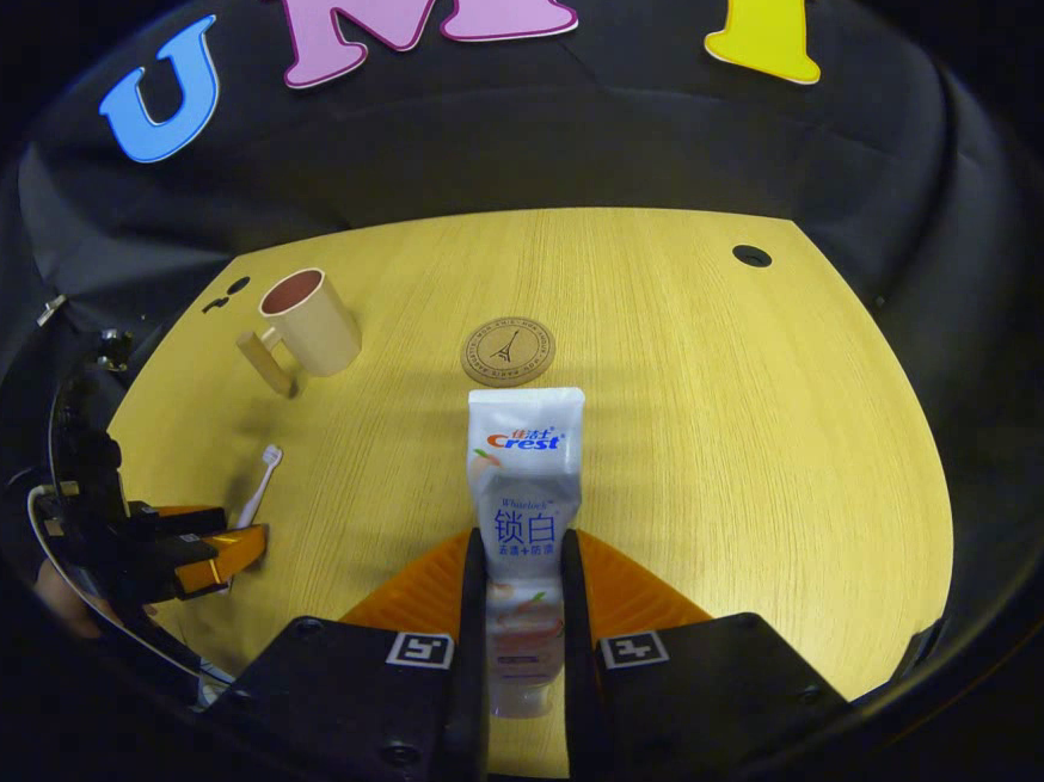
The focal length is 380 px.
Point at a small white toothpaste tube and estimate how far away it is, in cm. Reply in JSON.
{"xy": [526, 422], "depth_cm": 12.6}
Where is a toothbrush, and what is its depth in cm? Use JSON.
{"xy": [271, 451], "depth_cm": 30.6}
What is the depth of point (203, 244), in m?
0.544
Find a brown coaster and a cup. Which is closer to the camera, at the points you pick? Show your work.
Brown coaster: pixel (510, 346), depth ≈ 37.4 cm
Cup: pixel (304, 311), depth ≈ 31.4 cm
Comparison: 31.4 < 37.4
Closer to the camera: cup
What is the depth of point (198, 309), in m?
0.549
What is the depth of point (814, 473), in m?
0.239
